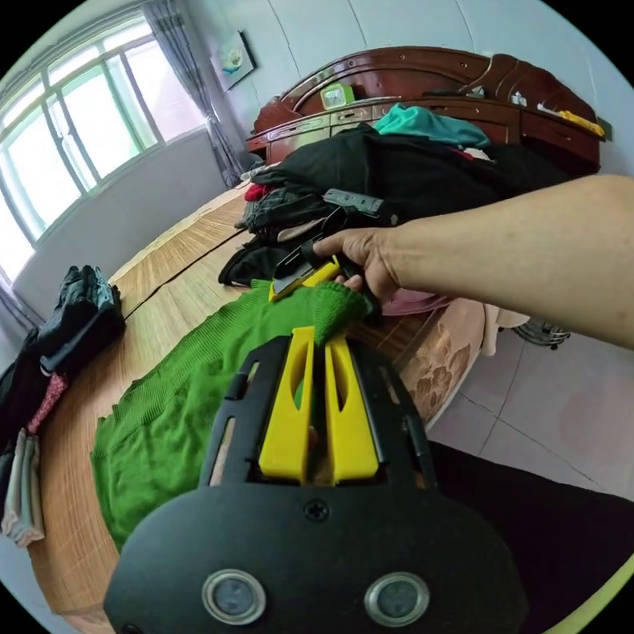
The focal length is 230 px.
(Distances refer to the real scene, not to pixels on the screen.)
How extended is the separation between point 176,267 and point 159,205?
1842mm

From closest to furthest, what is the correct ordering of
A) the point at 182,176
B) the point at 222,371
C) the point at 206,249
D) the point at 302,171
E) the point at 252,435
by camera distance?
the point at 252,435
the point at 222,371
the point at 302,171
the point at 206,249
the point at 182,176

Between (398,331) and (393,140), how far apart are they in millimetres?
469

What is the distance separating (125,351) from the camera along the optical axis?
512mm

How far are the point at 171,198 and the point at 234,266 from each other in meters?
2.233

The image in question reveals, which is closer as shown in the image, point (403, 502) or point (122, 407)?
point (403, 502)

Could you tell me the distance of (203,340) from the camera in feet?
1.319

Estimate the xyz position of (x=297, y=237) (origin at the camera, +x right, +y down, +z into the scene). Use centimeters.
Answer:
(-5.2, -21.1, 58.5)

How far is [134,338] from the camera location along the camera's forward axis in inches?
21.28

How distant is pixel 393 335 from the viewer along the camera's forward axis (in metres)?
0.300

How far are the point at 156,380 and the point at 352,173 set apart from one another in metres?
0.641

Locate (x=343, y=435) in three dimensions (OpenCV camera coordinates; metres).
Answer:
(0.009, 0.039, 0.068)

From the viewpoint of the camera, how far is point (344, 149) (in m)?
0.512

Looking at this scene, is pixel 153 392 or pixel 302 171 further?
pixel 302 171

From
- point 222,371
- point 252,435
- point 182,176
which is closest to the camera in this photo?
point 252,435

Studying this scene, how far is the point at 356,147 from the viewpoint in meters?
0.482

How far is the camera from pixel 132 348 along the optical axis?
19.94 inches

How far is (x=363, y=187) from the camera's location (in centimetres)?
48.5

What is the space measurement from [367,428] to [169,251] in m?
1.258

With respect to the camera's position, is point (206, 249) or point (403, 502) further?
point (206, 249)

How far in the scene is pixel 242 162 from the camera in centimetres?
219.1

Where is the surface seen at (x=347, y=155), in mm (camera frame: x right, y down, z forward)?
(77, -421, 504)
